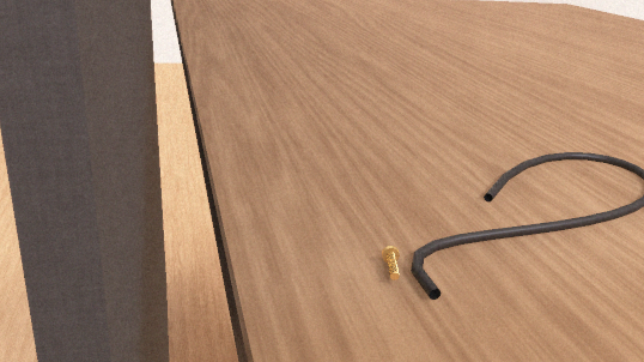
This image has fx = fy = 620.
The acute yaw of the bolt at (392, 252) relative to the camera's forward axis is 1°.
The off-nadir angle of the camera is 68°.
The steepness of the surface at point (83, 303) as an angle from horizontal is 90°.
